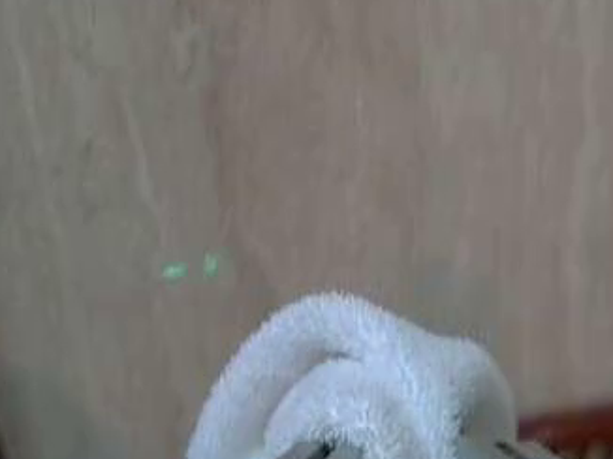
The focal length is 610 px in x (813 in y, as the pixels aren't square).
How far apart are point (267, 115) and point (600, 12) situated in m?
0.171

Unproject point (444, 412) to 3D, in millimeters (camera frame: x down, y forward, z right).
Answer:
(41, 178, 41)

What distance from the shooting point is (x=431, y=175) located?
0.316 metres

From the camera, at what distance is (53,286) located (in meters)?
0.344

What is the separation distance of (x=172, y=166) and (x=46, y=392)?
130 millimetres

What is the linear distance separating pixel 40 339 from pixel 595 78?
1.040 ft

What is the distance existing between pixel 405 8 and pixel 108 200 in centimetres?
16.9

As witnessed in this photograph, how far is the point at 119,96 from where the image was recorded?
1.021ft

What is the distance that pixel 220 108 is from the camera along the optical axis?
0.311 metres

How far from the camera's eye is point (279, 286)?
1.111 feet

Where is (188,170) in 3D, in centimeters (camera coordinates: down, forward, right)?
(-2.3, 32.1, -5.9)

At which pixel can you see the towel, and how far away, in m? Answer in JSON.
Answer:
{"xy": [339, 379], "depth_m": 0.182}

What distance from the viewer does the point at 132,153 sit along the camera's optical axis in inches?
12.59

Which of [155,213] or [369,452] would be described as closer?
[369,452]

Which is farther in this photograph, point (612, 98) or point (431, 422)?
point (612, 98)

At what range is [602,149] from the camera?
0.308m

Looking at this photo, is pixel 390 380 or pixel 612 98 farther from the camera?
pixel 612 98

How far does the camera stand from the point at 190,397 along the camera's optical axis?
36.3cm
